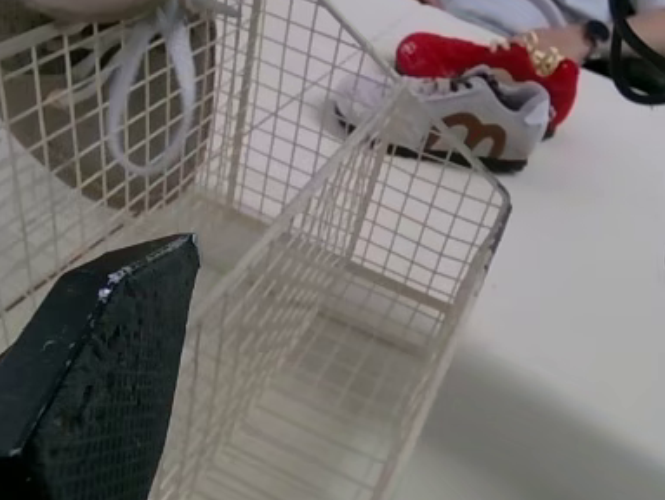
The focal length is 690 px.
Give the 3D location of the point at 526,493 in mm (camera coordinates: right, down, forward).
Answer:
(91, 113, 317)

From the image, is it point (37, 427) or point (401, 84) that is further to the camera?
point (401, 84)

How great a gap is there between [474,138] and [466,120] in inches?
0.61

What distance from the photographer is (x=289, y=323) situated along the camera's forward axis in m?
0.352

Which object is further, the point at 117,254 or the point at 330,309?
the point at 330,309

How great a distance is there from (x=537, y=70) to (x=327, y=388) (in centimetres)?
36.5

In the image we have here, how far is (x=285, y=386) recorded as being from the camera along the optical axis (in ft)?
1.129

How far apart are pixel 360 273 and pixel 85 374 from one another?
1.142 ft

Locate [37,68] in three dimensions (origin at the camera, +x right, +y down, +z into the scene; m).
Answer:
(-0.085, -0.052, 0.199)

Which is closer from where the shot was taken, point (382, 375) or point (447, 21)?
point (382, 375)

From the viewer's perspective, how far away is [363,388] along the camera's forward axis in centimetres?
35.0

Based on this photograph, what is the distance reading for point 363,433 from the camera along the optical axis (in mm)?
330

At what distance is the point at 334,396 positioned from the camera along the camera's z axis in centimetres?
34.4

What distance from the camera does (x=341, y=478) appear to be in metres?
0.310

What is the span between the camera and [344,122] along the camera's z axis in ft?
1.769

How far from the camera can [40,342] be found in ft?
0.220

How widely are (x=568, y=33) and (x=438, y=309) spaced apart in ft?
2.035

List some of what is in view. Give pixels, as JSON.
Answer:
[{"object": "small red shoe", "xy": [487, 58]}, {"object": "small brown-marked shoe", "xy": [452, 117]}]
